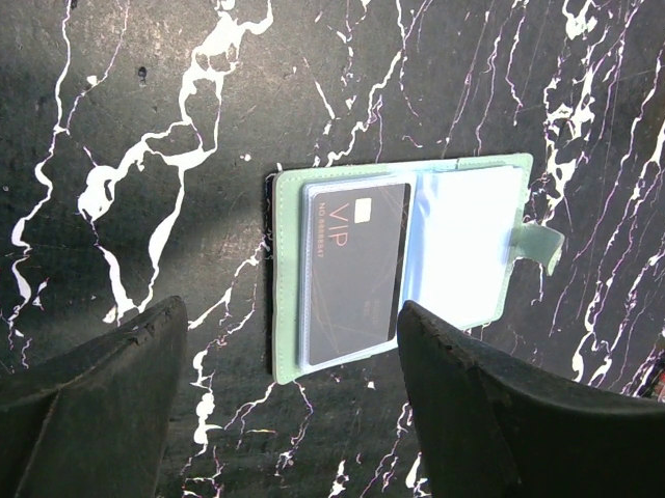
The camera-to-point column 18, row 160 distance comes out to fourteen centimetres.
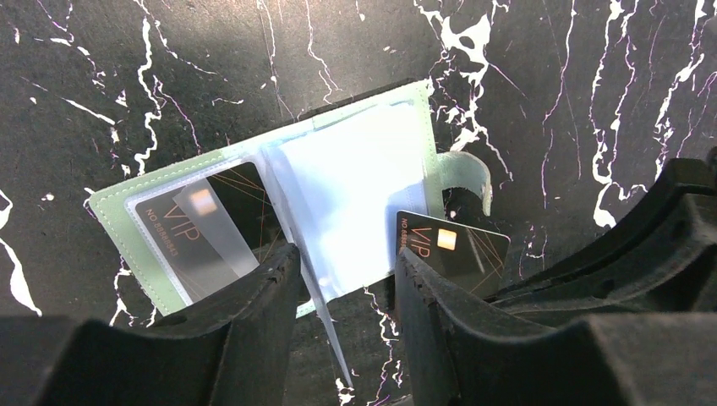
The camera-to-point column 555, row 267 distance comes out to seventeen centimetres.
